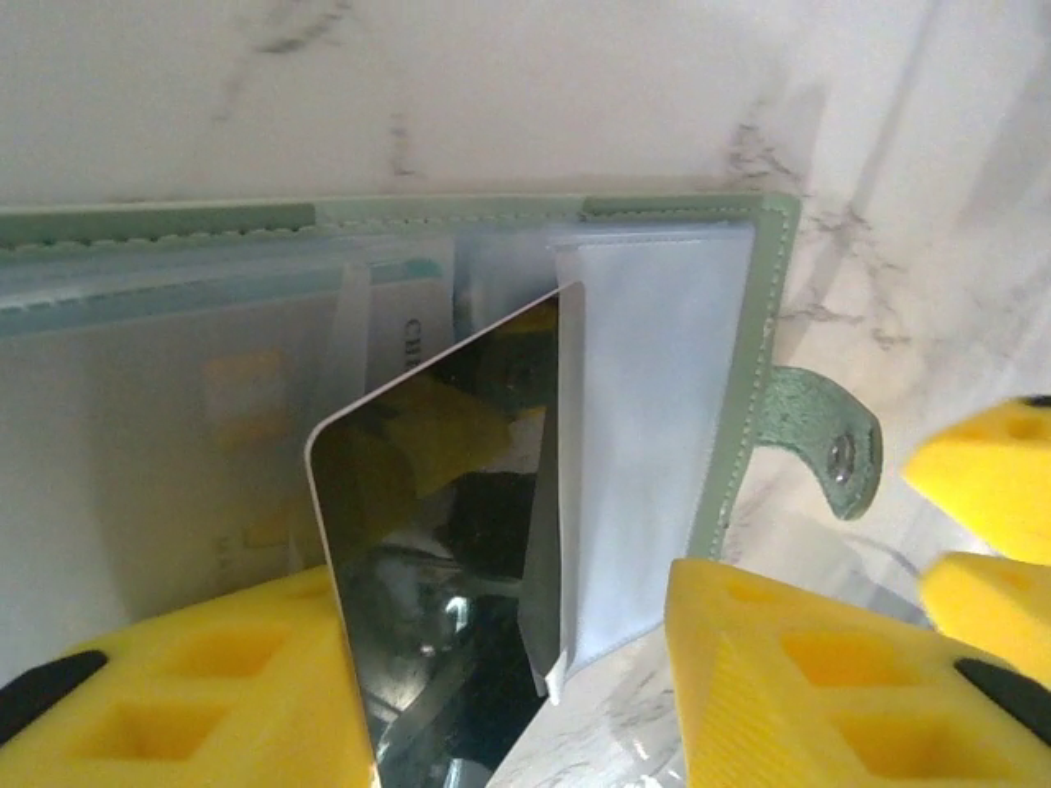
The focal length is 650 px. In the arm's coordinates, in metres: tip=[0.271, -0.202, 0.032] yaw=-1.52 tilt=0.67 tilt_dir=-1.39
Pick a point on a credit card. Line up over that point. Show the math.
Credit card: at (442, 542)
Going straight down, the gripper lands at: (499, 563)
Offset right in the image: about -0.011 m
Offset up in the image: about 0.010 m
Image right, in the arm's axes = (cos(yaw), sin(yaw)) = (cos(-1.52), sin(-1.52)) = (0.051, -0.999)
Image up, in the arm's axes = (-sin(yaw), cos(yaw)) = (0.999, 0.051)
Move = offset right * image right + offset up * image up = -0.011 * (0.051, -0.999) + 0.010 * (0.999, 0.051) = (0.009, 0.011) m
Target = tip + move = (0.271, -0.202) + (0.009, 0.011) = (0.280, -0.191) m
Distance to move = sqrt(0.009^2 + 0.011^2) = 0.014 m
Lined up before moving (within 0.02 m)? 0.014 < 0.02, so yes
